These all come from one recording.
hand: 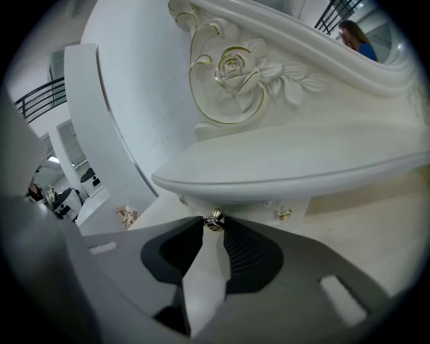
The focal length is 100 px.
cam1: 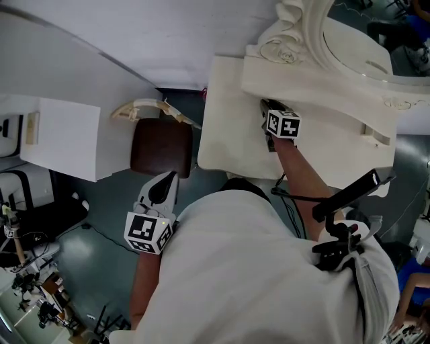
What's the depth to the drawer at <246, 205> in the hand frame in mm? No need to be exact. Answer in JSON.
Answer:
{"result_mm": 96}
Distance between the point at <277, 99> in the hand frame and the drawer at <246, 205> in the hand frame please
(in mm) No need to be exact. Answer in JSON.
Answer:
{"result_mm": 144}
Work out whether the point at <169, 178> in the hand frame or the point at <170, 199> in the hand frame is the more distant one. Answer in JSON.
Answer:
{"result": "point at <170, 199> in the hand frame"}
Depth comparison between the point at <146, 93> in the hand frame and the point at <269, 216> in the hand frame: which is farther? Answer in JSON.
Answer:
{"result": "point at <146, 93> in the hand frame"}
